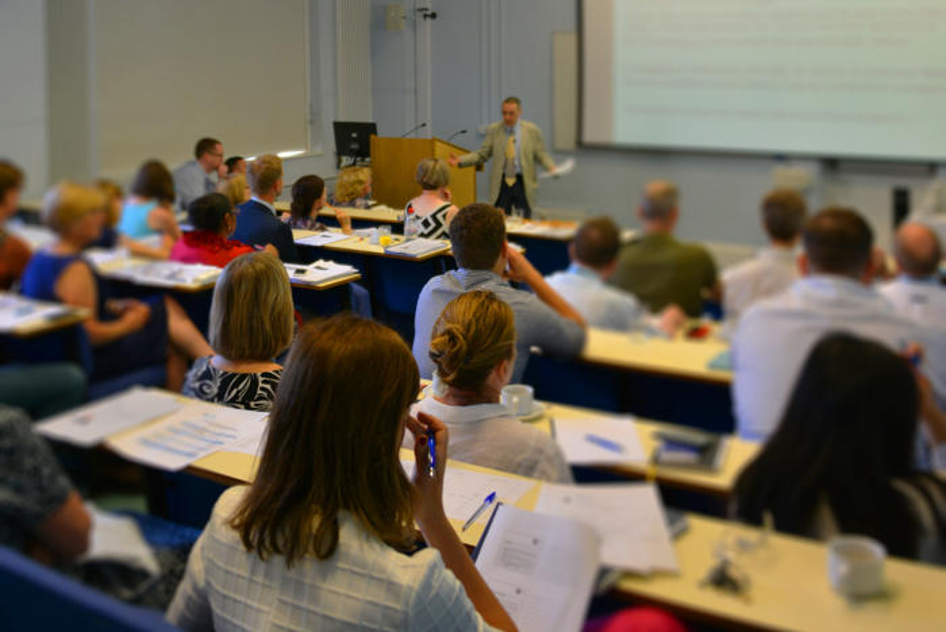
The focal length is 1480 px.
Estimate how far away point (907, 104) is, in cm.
250.6
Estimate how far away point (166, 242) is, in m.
3.125
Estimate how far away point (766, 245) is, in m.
2.538
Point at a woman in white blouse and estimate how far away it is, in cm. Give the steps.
Pixel: (480, 388)
Edge pixels: (450, 301), (522, 476)
Span in the image = sqrt((522 - 450)^2 + (476 - 301)^2) = 189 px
True span ≈ 43.4 cm
Depth = focal length * true span / span in the image = 1480 * 43.4 / 189 = 339.9 cm
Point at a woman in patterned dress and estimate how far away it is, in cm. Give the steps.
Pixel: (245, 335)
Edge pixels: (227, 405), (266, 253)
Span in the image = sqrt((266 - 227)^2 + (405 - 253)^2) = 157 px
True span ≈ 39.1 cm
Depth = focal length * true span / span in the image = 1480 * 39.1 / 157 = 368.6 cm
